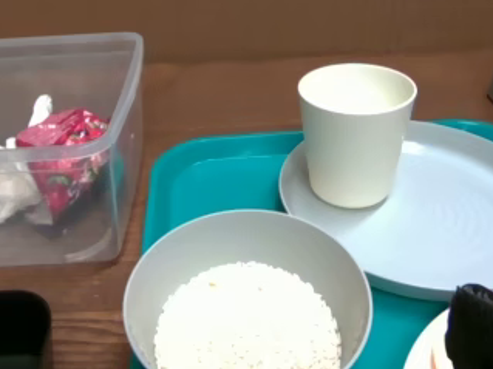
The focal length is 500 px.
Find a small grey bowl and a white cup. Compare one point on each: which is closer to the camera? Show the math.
Small grey bowl: pixel (238, 235), depth ~ 30.0 cm
White cup: pixel (356, 94), depth ~ 36.2 cm
Depths: 30.0 < 36.2
Closer: small grey bowl
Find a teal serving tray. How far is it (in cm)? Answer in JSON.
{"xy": [215, 176], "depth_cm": 40.7}
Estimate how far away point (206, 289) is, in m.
0.29
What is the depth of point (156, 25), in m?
0.61
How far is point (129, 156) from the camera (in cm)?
35.2
